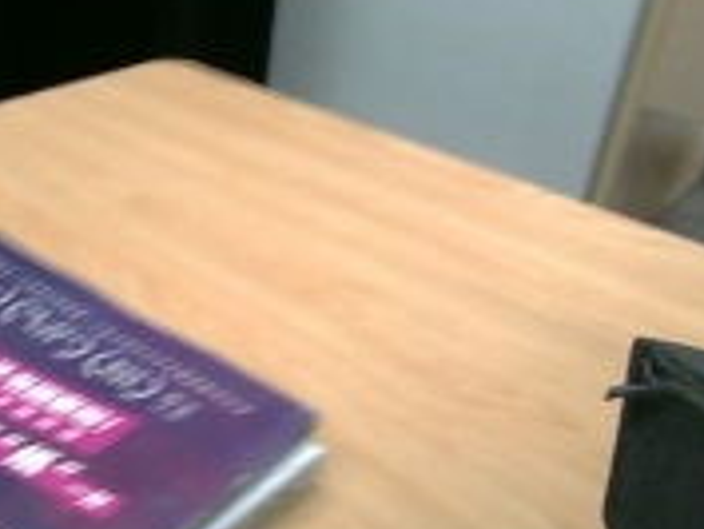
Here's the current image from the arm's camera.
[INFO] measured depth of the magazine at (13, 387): 27 centimeters
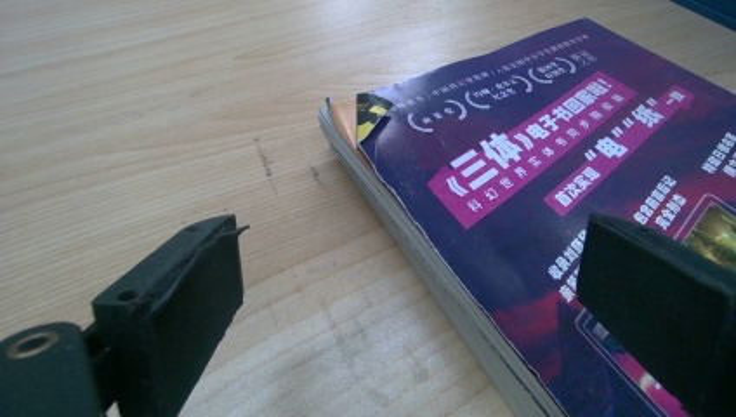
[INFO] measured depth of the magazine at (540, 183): 15 centimeters
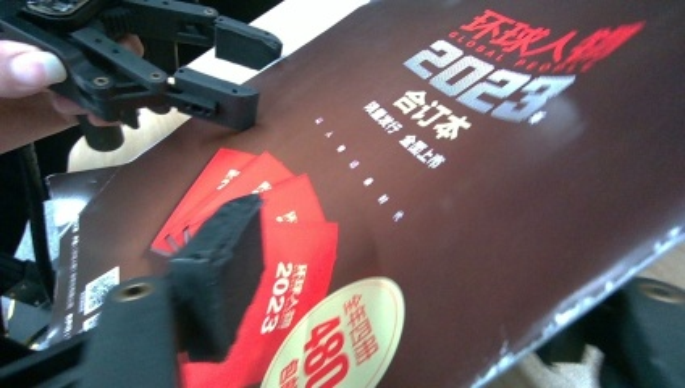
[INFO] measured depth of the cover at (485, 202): 11 centimeters
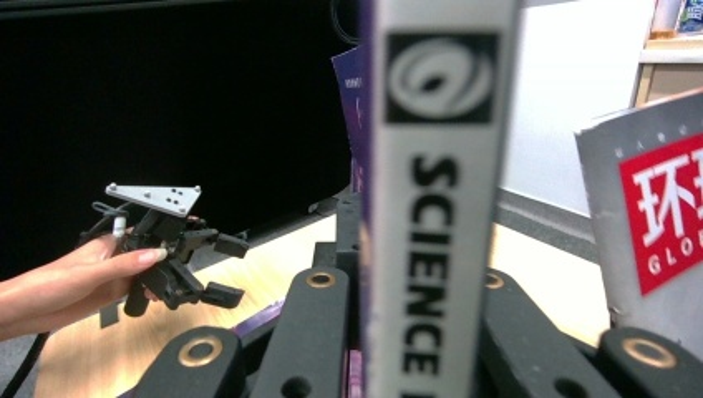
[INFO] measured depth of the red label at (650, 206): 13 centimeters
